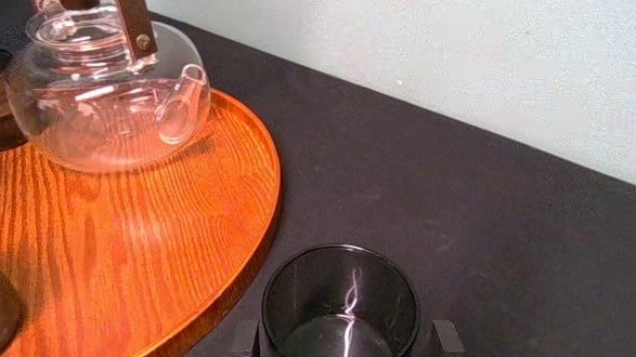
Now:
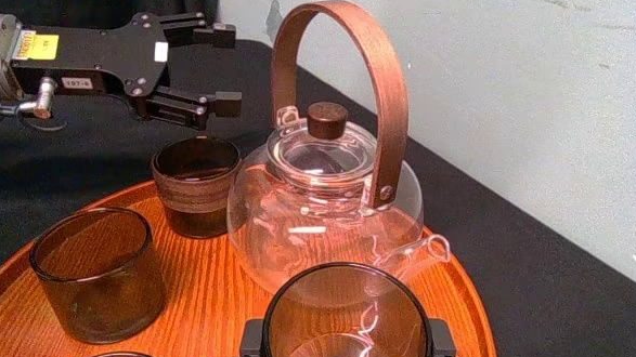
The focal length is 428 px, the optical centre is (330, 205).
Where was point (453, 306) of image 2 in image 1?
[251, 146]
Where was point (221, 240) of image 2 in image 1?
[25, 148]
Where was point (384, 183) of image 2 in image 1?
[137, 33]
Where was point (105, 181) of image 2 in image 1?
out of view
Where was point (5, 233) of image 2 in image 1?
out of view
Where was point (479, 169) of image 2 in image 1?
[274, 45]
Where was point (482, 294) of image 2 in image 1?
[278, 134]
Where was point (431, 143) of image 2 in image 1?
[231, 33]
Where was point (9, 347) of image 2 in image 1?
out of view
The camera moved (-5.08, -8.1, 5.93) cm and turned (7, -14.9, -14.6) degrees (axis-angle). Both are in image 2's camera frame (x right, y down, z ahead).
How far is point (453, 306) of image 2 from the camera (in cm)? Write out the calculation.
Same point in image 1: (251, 146)
Lens distortion: small
With the camera's turn undone = (251, 146) rotated by (-7, 14.9, 14.6) degrees = (373, 195)
Disparity in y = 195 − 306 = -111 px
Pixels from centre = 195 − 205 = -10 px
Depth = (focal length × move down − pixels from centre × move ahead) / disparity = (428 × (-8.1) − (-10) × 5.93) / (-111) = (-3466.8 − (-59.3)) / (-111) = -3407.5 / (-111) = 30.7 cm
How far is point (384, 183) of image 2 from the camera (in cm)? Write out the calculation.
Same point in image 1: (137, 33)
Lens distortion: small
With the camera's turn undone = (137, 33) rotated by (-7, 14.9, 14.6) degrees = (301, 75)
Disparity in y = 75 − 183 = -108 px
Pixels from centre = 75 − 205 = -130 px
Depth = (focal length × move down − pixels from centre × move ahead) / disparity = (428 × (-8.1) − (-130) × 5.93) / (-108) = (-3466.8 − (-770.9)) / (-108) = -2695.9 / (-108) = 25.0 cm
